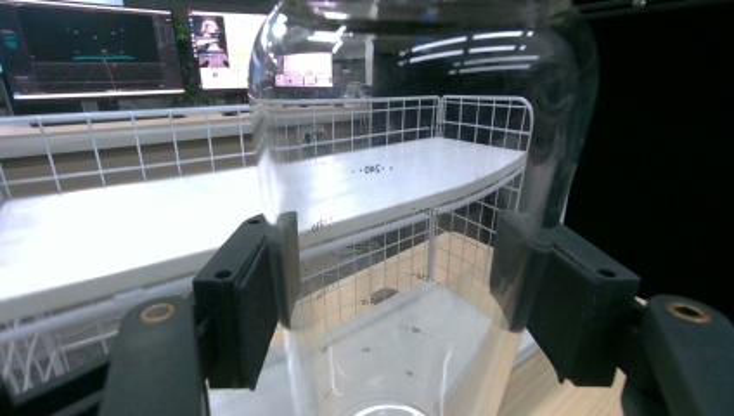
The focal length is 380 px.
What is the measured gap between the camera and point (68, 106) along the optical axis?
141.6 centimetres

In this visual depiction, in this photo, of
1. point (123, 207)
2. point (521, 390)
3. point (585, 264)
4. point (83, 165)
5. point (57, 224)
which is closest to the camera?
point (585, 264)

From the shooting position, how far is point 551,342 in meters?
0.082

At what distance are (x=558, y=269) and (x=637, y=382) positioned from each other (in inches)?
0.91

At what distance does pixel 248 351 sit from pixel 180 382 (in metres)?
0.023

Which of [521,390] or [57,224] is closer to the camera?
[57,224]

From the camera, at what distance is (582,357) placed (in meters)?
0.074

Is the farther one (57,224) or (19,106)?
(19,106)

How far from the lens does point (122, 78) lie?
4.897 feet

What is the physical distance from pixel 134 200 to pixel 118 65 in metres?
1.592

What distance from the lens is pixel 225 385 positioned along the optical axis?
0.075m

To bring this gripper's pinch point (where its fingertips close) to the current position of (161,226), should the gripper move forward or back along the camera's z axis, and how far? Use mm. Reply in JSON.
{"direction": "forward", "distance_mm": 81}

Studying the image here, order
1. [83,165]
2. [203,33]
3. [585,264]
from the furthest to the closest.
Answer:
[203,33] > [83,165] > [585,264]

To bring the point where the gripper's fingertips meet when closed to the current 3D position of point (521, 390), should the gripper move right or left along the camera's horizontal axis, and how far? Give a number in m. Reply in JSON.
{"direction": "right", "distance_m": 0.135}

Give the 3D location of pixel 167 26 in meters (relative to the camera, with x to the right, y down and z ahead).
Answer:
(-0.825, -0.747, 1.537)

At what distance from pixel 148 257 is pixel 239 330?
112 millimetres

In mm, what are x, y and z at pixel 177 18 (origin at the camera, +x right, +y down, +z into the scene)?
(-788, -789, 1550)

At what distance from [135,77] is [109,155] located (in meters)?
0.455

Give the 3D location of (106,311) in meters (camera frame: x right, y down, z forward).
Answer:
(-0.104, 0.041, 0.148)

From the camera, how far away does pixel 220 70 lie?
168.4 cm

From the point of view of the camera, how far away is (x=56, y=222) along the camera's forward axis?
7.87 inches

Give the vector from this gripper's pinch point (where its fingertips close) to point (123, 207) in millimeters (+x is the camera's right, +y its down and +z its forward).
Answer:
(-155, -8, 110)

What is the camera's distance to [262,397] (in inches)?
12.83

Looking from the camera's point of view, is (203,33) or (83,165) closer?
(83,165)

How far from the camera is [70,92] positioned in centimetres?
140.5

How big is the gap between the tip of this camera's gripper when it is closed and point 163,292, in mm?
111
